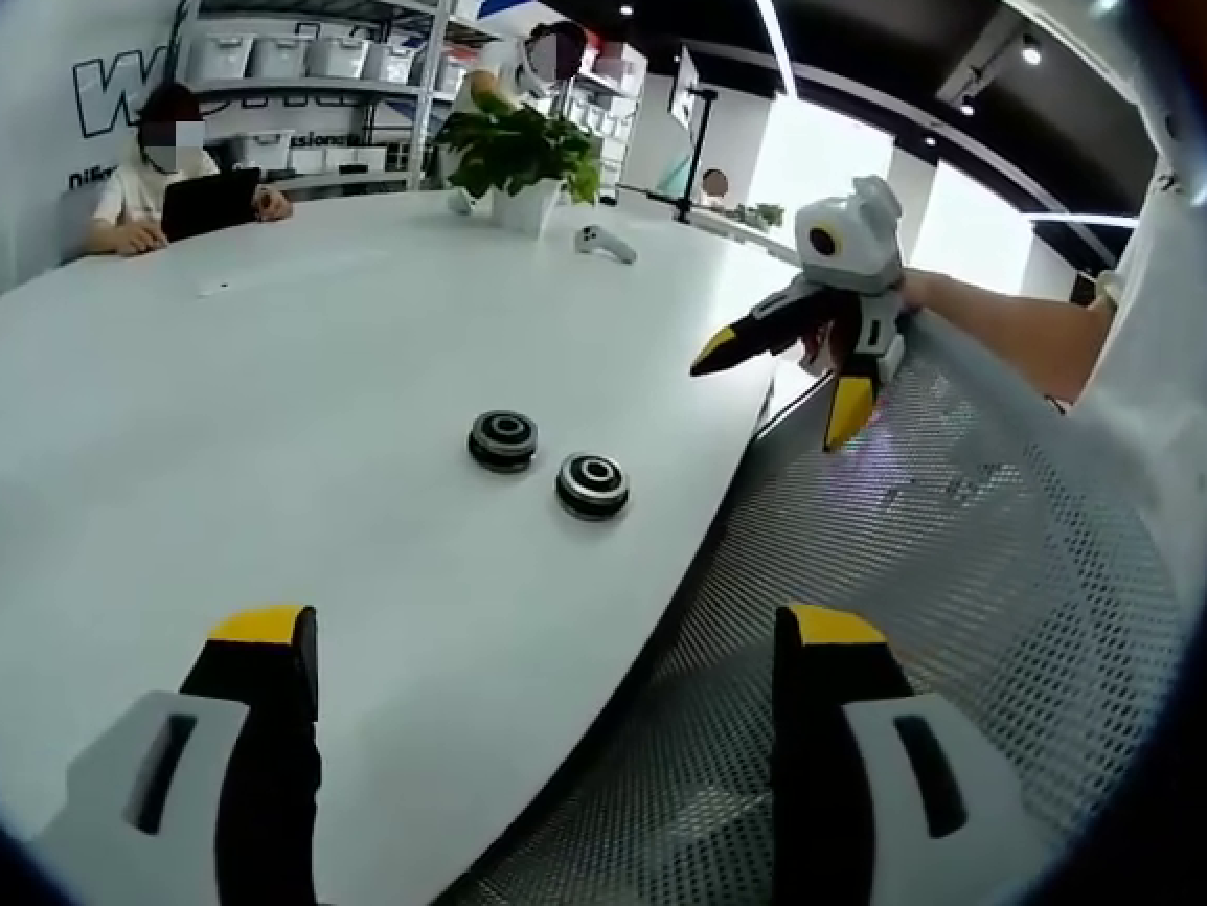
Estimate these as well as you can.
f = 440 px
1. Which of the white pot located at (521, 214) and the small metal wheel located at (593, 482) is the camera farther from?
white pot
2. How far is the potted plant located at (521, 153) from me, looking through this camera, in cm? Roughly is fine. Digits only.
78
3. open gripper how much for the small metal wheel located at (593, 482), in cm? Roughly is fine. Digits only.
4
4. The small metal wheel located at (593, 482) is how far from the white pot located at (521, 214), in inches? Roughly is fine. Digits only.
31
